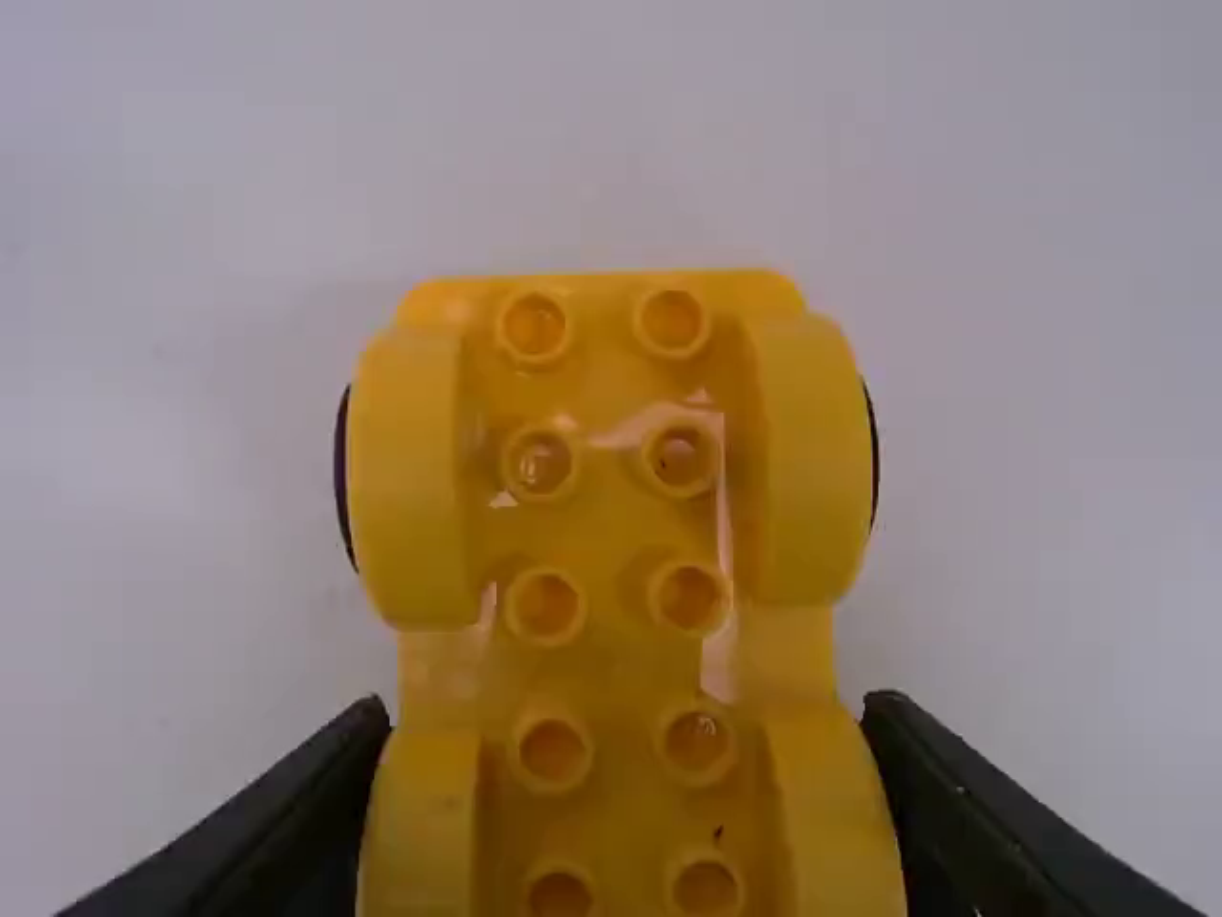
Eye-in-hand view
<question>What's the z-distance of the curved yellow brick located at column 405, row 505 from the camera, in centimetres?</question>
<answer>6.7 cm</answer>
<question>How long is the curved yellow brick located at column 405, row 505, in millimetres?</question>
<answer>30 mm</answer>
